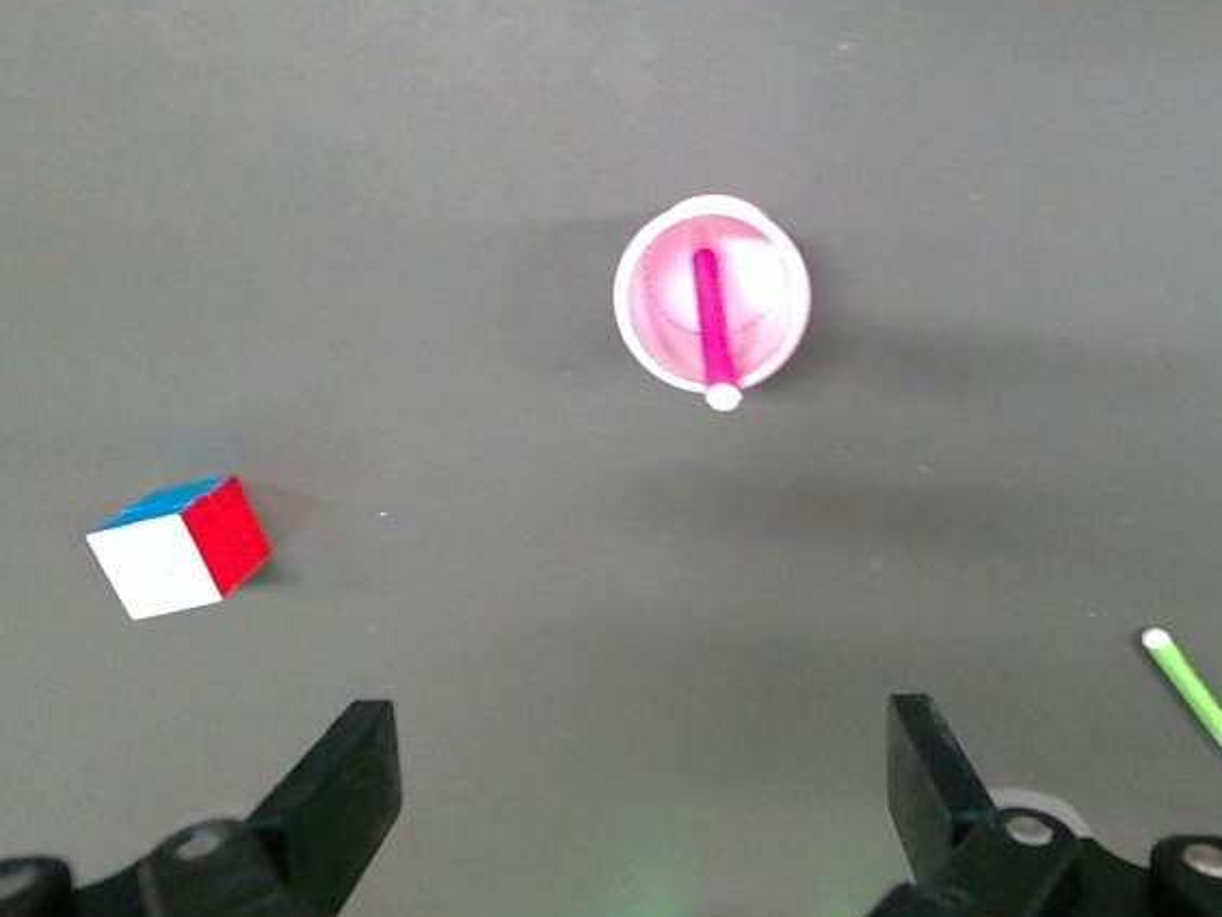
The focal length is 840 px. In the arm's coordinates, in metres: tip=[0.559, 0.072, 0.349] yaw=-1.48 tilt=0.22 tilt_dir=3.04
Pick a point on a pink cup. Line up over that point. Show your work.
Pink cup: pixel (714, 323)
Going straight down, the gripper lands at: (705, 358)
Gap right in the picture ≈ 0.008 m
Gap up in the picture ≈ 0.035 m
Picture right, in the arm's axes = (cos(yaw), sin(yaw)) = (cos(-1.48), sin(-1.48)) = (0.091, -0.996)
Picture up, in the arm's axes = (-sin(yaw), cos(yaw)) = (0.996, 0.091)
Move = gap right × picture right + gap up × picture up = 0.008 × (0.091, -0.996) + 0.035 × (0.996, 0.091) = (0.036, -0.005) m
Target = tip + move = (0.559, 0.072) + (0.036, -0.005) = (0.595, 0.067) m
Length of the move = √(0.036² + (-0.005)²) = 0.036 m
Already lined up (within 0.02 m)? 0.036 ≥ 0.02, so no
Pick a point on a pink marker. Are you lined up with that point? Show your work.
Pink marker: pixel (719, 366)
Going straight down, the gripper lands at: (705, 358)
Gap right in the picture ≈ 0.011 m
Gap up in the picture ≈ 0.019 m
Picture right, in the arm's axes = (cos(yaw), sin(yaw)) = (cos(-1.48), sin(-1.48)) = (0.091, -0.996)
Picture up, in the arm's axes = (-sin(yaw), cos(yaw)) = (0.996, 0.091)
Move = gap right × picture right + gap up × picture up = 0.011 × (0.091, -0.996) + 0.019 × (0.996, 0.091) = (0.020, -0.009) m
Target = tip + move = (0.559, 0.072) + (0.020, -0.009) = (0.579, 0.063) m
Length of the move = √(0.020² + (-0.009)²) = 0.022 m
Lined up (within 0.02 m)? 0.022 ≥ 0.02, so no
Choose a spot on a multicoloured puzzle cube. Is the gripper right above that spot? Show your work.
Multicoloured puzzle cube: pixel (176, 554)
Going straight down, the gripper lands at: (705, 358)
Gap right in the picture ≈ -0.313 m
Gap up in the picture ≈ -0.102 m
Picture right, in the arm's axes = (cos(yaw), sin(yaw)) = (cos(-1.48), sin(-1.48)) = (0.091, -0.996)
Picture up, in the arm's axes = (-sin(yaw), cos(yaw)) = (0.996, 0.091)
Move = gap right × picture right + gap up × picture up = -0.313 × (0.091, -0.996) + (-0.102) × (0.996, 0.091) = (-0.130, 0.302) m
Target = tip + move = (0.559, 0.072) + (-0.130, 0.302) = (0.429, 0.374) m
Length of the move = √((-0.130)² + 0.302²) = 0.329 m
Lined up (within 0.02 m)? 0.329 ≥ 0.02, so no
